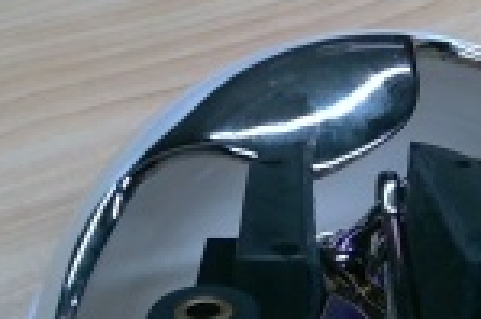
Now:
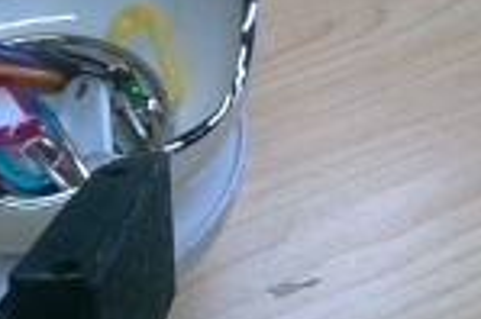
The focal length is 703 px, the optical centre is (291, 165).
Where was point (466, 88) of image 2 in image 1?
out of view
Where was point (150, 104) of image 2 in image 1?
out of view
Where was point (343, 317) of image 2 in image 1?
out of view
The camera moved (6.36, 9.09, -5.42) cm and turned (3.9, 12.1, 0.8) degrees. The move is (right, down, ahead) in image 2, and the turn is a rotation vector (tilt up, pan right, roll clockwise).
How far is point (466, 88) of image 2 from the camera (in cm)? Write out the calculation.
In image 1: out of view, so can't triangulate
Depth ≈ 33.2 cm
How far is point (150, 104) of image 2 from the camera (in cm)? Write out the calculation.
In image 1: out of view, so can't triangulate
Depth ≈ 23.6 cm
